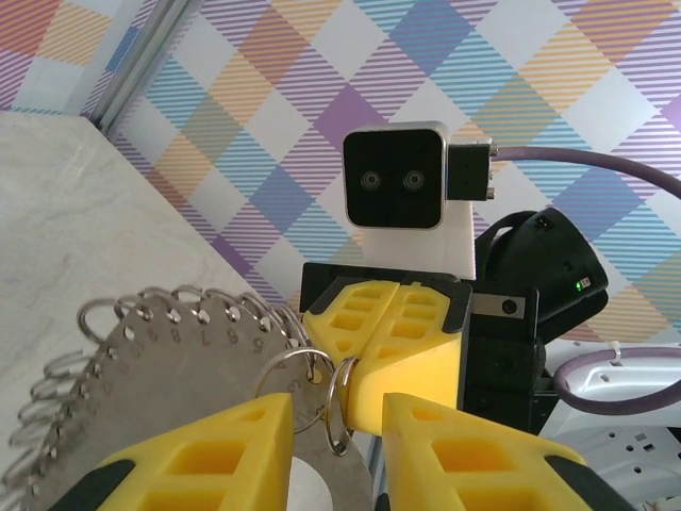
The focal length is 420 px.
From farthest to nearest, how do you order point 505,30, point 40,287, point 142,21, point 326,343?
point 142,21 > point 505,30 > point 40,287 > point 326,343

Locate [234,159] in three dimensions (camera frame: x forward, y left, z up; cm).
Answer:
(73.4, 17.6, 17.2)

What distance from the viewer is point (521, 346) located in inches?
6.57

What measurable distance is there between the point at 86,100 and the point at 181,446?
2.650 feet

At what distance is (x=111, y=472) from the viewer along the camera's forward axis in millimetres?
61

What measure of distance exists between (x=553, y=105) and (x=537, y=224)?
45.6cm

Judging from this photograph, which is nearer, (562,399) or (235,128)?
(562,399)

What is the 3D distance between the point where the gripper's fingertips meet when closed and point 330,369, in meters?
0.020

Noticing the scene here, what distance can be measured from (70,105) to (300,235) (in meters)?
0.438

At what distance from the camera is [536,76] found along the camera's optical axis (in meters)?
0.591

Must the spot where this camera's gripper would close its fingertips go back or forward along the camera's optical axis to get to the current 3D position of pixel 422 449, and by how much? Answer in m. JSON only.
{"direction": "back", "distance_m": 0.027}

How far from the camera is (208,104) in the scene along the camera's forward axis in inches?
28.42

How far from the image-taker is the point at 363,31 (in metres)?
0.633

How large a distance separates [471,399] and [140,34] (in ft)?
2.512

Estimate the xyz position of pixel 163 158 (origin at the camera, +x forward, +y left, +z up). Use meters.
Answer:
(0.767, 0.316, 0.182)

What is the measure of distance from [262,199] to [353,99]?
231mm

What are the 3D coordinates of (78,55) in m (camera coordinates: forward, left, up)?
(0.624, 0.387, 0.303)

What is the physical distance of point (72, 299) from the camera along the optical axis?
0.440 metres

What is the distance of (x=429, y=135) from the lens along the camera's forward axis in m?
0.157

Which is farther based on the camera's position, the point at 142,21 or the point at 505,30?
the point at 142,21

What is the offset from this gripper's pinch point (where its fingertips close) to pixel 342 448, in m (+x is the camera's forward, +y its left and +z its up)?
(0.014, -0.001, -0.014)

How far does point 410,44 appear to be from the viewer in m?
0.621

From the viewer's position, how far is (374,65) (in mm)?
642

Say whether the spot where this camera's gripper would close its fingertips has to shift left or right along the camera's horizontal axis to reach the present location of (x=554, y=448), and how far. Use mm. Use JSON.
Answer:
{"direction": "right", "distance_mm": 34}

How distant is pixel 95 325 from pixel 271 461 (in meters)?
0.445

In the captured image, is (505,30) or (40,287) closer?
(40,287)

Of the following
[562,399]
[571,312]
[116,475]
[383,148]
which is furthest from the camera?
[562,399]
